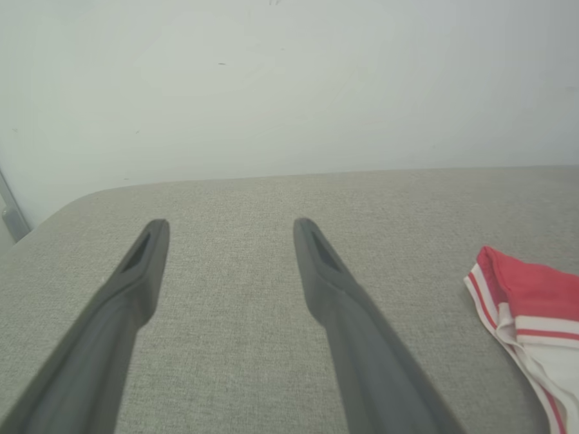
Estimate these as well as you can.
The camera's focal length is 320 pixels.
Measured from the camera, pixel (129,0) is 52.0 cm away.
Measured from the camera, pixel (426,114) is 64.4 cm away.
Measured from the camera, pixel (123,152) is 68.0 cm away.
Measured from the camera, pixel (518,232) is 33.3 cm away.
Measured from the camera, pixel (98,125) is 64.3 cm away.
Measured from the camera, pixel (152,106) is 62.5 cm away.
